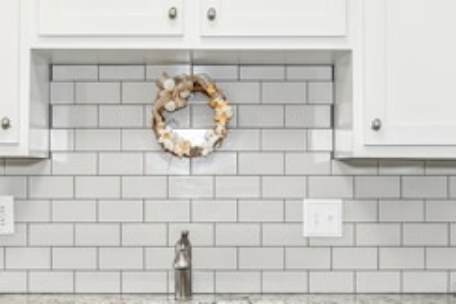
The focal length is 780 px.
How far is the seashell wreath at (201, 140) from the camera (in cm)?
244.7
